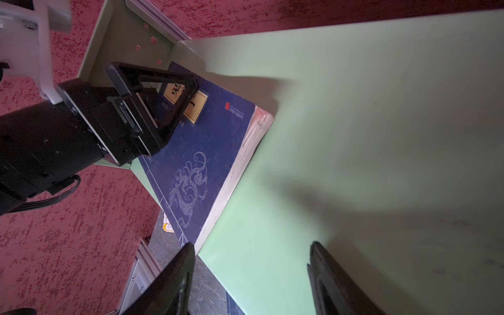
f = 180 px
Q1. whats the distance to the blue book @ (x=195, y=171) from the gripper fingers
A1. Around 91 millimeters.

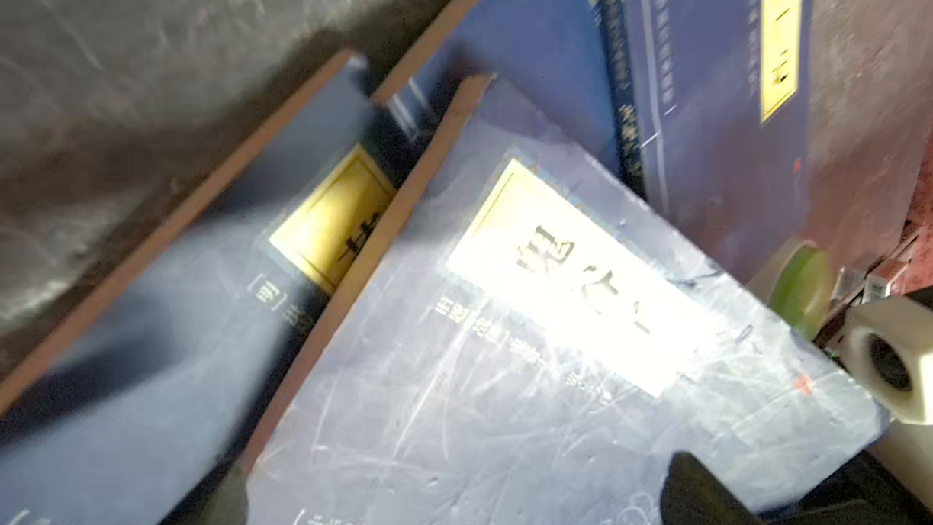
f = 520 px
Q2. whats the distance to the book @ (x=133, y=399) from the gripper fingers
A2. Around 70 millimeters.

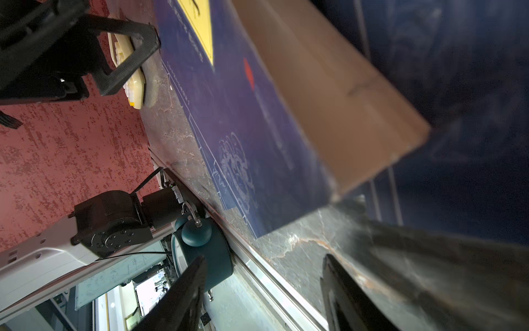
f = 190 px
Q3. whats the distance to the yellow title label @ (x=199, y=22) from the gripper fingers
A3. Around 113 millimeters.

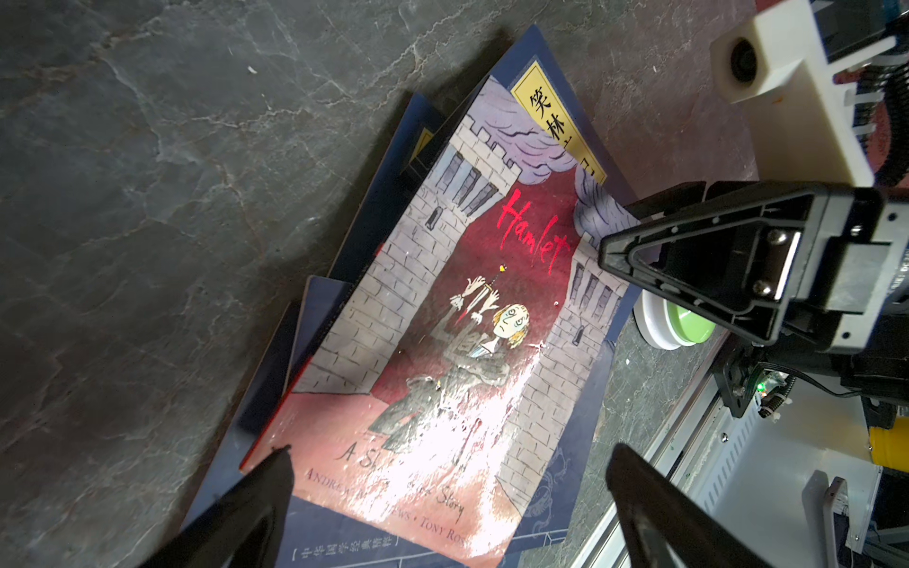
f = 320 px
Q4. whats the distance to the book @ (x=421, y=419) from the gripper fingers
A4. Around 57 millimeters.

